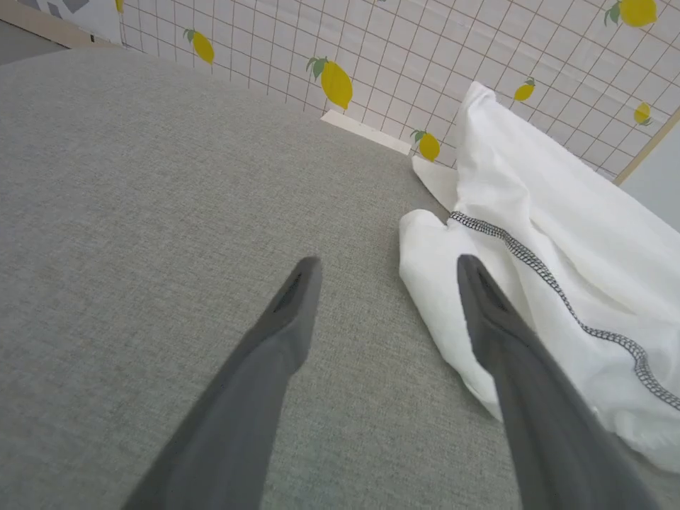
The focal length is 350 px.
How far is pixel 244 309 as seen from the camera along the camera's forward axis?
0.176 metres

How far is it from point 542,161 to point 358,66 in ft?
2.092

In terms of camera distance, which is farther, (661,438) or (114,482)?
(661,438)

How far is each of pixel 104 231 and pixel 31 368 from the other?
0.074 m

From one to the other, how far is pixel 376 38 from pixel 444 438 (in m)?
0.775

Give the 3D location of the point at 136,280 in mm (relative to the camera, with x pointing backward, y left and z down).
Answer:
(-174, 96, 12)

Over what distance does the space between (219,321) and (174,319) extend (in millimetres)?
19

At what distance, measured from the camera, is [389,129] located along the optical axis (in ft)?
2.716

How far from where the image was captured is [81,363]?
144mm

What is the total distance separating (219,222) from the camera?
0.691ft

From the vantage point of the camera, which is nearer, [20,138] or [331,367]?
[331,367]

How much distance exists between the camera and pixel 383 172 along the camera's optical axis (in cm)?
29.7

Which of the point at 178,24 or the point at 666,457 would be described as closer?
the point at 666,457

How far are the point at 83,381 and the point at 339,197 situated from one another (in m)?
0.174

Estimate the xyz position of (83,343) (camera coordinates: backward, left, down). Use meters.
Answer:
(-0.150, 0.104, 0.036)

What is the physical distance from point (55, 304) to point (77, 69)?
0.254 m

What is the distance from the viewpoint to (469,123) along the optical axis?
243 mm

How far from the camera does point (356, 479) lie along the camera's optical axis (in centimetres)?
13.8

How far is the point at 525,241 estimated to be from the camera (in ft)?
0.659

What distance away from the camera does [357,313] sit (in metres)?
0.188

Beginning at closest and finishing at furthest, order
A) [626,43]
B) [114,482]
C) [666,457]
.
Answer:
[114,482]
[666,457]
[626,43]

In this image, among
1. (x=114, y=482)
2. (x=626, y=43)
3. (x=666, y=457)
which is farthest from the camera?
(x=626, y=43)

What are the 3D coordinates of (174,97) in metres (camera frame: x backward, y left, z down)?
(-0.303, 0.140, -0.134)
